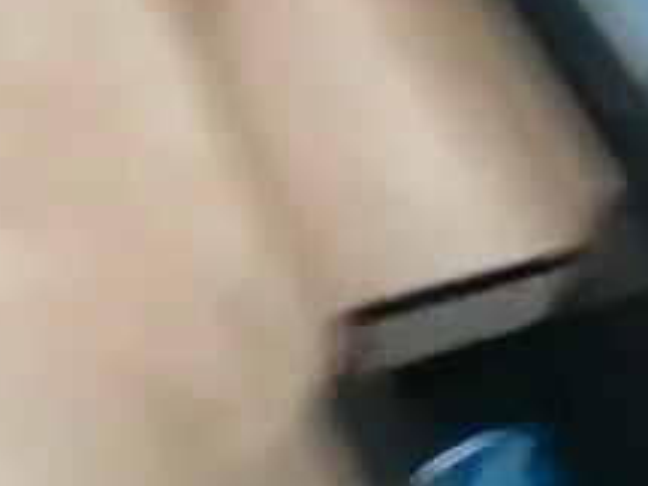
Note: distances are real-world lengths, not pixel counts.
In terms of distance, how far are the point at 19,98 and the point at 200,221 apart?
0.051m

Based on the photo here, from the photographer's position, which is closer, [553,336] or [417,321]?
[417,321]

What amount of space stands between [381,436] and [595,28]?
0.457ft

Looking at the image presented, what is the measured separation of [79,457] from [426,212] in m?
0.100

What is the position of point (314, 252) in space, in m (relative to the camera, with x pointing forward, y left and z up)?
(0.235, 0.001, -0.002)

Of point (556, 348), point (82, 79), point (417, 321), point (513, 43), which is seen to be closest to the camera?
point (417, 321)

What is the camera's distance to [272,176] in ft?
0.812

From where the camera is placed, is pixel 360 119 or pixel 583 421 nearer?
pixel 583 421

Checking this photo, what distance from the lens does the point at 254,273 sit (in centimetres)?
22.9

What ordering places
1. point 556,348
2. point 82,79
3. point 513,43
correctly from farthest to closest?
point 513,43 → point 82,79 → point 556,348

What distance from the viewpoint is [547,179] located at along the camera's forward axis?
262mm

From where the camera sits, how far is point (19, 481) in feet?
0.634

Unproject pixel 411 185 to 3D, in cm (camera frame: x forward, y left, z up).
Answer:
(25.3, -2.3, 1.4)

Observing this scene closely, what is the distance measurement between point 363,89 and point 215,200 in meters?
0.056

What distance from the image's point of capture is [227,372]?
21.3cm

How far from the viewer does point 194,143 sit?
0.250 m

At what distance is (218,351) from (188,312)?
0.037 feet

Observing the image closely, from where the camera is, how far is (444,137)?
265 mm

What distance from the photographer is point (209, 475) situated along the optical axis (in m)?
0.199

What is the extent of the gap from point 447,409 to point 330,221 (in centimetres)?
5.7

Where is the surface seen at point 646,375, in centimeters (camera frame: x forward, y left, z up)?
(19.1, -6.5, -2.6)

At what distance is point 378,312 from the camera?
183 mm

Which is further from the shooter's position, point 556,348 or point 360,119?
point 360,119
